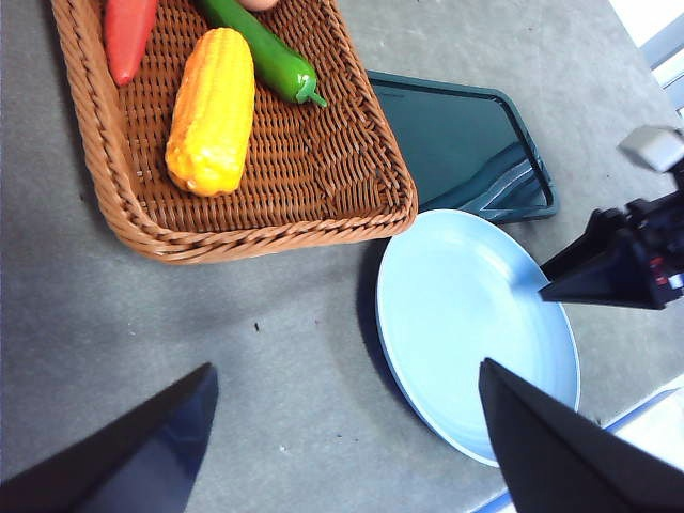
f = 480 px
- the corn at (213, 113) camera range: 278mm
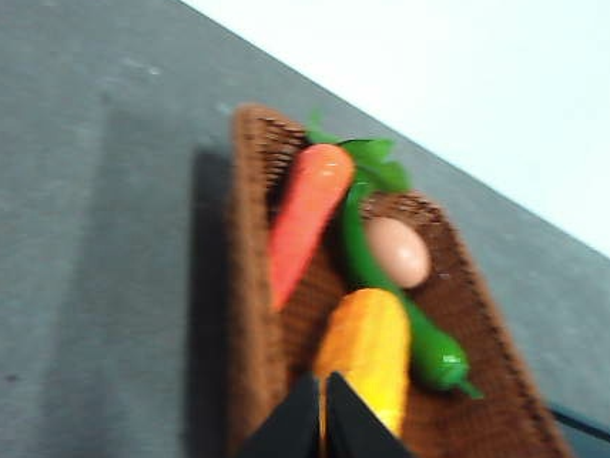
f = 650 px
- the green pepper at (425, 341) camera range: 387mm
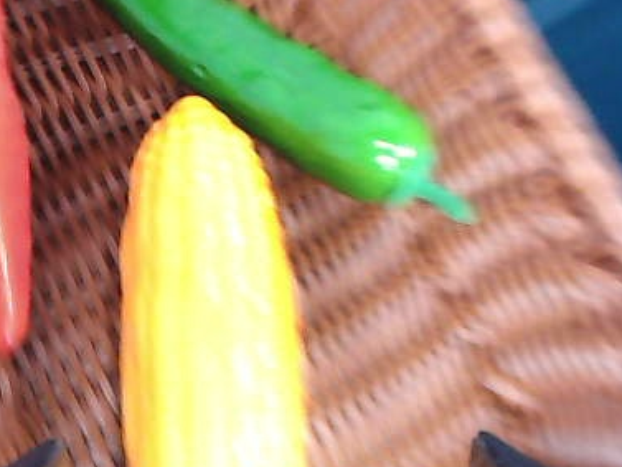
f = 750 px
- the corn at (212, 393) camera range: 177mm
